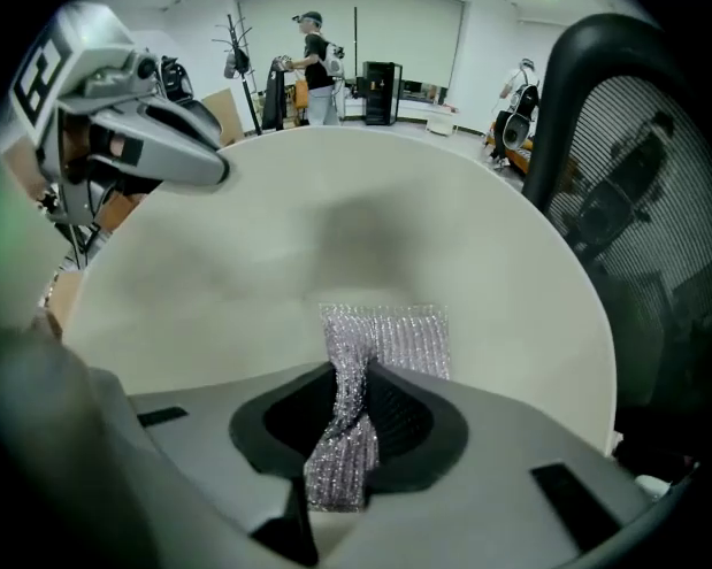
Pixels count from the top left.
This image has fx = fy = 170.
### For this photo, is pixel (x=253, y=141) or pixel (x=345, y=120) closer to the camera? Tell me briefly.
Should be pixel (x=253, y=141).

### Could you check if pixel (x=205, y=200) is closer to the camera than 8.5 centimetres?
nope

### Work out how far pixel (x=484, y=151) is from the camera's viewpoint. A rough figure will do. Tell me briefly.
Estimated at 203 centimetres.

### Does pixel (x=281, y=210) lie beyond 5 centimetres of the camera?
yep

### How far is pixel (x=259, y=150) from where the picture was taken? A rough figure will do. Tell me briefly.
I'd estimate 10 centimetres.

